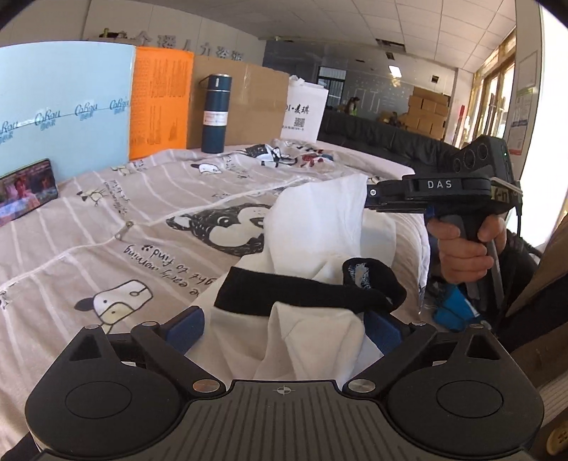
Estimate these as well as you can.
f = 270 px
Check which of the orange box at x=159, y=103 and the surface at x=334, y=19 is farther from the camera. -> the surface at x=334, y=19
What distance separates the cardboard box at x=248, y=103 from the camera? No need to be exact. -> 74 centimeters
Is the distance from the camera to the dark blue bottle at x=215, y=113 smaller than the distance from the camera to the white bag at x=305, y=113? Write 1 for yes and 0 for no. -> 1
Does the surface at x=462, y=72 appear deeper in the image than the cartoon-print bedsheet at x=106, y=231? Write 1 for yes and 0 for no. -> 1
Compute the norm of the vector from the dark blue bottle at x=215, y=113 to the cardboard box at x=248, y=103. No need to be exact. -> 19 centimeters
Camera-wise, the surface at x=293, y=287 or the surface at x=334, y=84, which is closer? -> the surface at x=293, y=287
